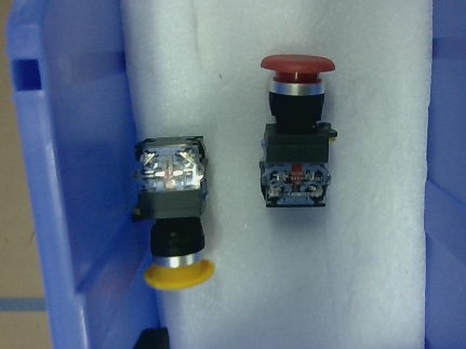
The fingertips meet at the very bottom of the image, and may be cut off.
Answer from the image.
<question>Is the gap between the fingertips and the red cap smaller than 90 millimetres?
a: Yes
b: No</question>
<answer>b</answer>
<question>What's the forward offset of the foam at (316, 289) from the fingertips along the tool axis?
a: 137 millimetres
b: 520 millimetres
c: 1013 millimetres
d: 267 millimetres</question>
<answer>a</answer>
